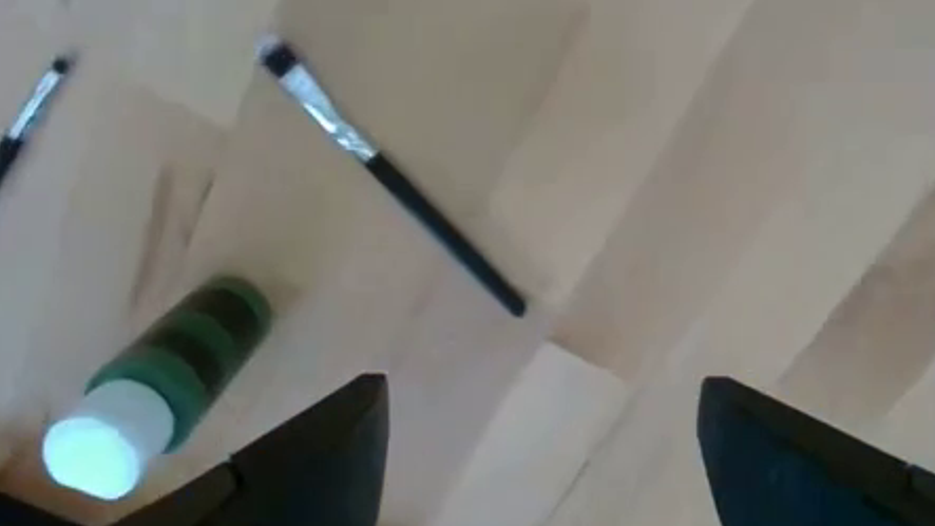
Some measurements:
Prompt: Someone faces the lens and wants the green bottle at pixel <163, 379>. Starting from the brush at pixel <395, 176>, which way should they reach, their right or left?
Response: Right.

Prompt: If the camera pans steadily, which direction, left or right, makes the green bottle at pixel <163, 379> drop out of view soonest?
Response: Right.

Prompt: If someone slid the brush at pixel <395, 176> farther out on the gripper's same side, would it move right or left as seen by the camera?
Response: Left.

